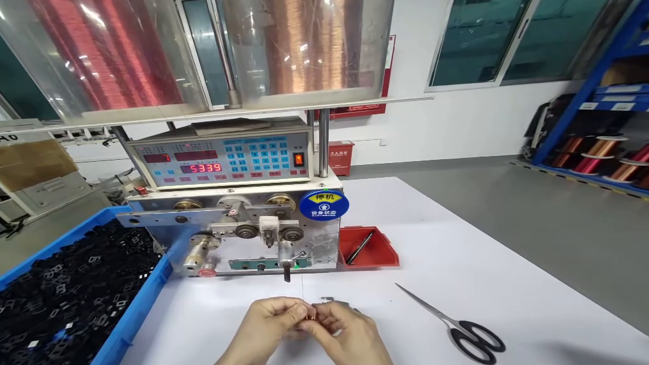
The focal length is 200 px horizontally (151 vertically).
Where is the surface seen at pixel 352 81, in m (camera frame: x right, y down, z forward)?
(0.039, -0.201, 0.313)

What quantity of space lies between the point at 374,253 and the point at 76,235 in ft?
2.961

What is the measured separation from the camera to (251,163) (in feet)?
0.959

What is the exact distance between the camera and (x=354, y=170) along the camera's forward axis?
2.678m

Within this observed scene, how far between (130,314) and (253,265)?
0.232m

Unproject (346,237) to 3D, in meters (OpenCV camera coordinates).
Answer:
(0.052, 0.191, 0.558)

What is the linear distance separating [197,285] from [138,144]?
0.433m

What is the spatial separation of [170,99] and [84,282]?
577 millimetres

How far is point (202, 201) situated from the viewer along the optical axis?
0.306 m

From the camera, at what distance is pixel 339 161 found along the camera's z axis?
2.479 m

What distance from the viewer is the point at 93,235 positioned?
0.485 metres

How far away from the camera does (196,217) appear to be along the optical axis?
0.279 metres

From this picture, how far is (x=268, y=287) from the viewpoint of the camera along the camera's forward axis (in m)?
0.446

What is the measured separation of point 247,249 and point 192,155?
0.944 ft

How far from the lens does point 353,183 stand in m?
0.926

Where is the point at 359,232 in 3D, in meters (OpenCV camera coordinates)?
(0.086, 0.171, 0.566)

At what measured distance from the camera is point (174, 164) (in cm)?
27.0

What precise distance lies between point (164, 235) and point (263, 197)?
0.406 metres
